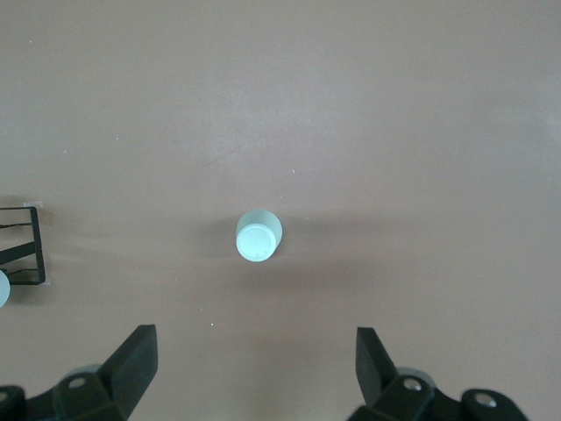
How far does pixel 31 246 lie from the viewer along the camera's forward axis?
0.54m

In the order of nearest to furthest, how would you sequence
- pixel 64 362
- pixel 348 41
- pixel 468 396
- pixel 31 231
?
1. pixel 468 396
2. pixel 348 41
3. pixel 31 231
4. pixel 64 362

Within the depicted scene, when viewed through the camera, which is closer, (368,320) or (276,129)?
(276,129)

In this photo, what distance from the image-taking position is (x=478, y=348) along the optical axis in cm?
59.4

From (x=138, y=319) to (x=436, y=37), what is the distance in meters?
0.67

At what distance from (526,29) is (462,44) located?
99 millimetres

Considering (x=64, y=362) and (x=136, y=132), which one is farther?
(x=64, y=362)

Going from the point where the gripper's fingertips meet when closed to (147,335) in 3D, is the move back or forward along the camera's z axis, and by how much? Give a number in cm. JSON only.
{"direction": "back", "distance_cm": 2.4}

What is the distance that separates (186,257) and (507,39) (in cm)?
61.6

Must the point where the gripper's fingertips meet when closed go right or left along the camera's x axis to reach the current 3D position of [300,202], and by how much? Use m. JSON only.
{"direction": "right", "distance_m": 0.039}

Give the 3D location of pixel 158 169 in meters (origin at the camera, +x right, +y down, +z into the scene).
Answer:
(-0.200, -0.068, 0.545)

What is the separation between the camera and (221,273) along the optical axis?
57.1 centimetres

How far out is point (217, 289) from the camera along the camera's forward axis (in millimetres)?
575

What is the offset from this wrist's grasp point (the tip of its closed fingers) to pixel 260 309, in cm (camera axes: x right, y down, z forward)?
(-2.7, 10.7, 41.6)

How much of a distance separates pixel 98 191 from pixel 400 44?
53.3cm

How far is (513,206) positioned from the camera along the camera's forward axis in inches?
21.99

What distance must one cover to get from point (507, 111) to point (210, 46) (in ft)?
1.57

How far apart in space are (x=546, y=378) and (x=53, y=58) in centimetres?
98.7

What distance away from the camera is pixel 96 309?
0.58 meters

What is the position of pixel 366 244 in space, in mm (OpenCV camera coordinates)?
(140, 54, 566)

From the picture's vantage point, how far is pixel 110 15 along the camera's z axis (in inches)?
20.11

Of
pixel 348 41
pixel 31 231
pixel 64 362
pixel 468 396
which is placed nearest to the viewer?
pixel 468 396

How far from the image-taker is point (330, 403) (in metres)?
0.60

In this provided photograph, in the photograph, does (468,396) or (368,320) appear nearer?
(468,396)

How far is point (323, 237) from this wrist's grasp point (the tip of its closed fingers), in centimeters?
40.8

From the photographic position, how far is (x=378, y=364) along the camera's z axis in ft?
0.39

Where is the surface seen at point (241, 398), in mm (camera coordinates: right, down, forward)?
(-74, 334, 603)
